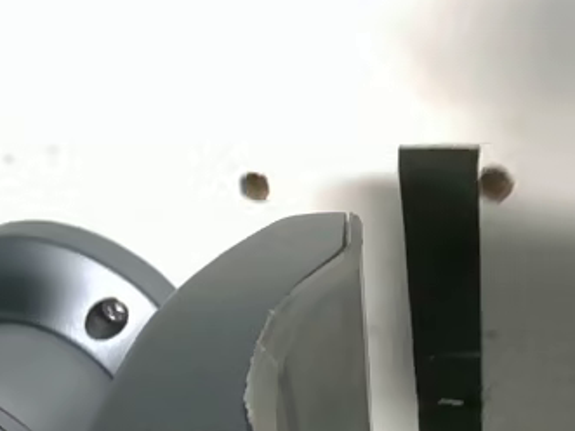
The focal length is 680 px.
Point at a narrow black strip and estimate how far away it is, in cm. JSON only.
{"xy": [436, 174], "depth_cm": 17.1}
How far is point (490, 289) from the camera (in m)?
0.184
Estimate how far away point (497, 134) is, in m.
0.162
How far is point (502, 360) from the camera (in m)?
0.196
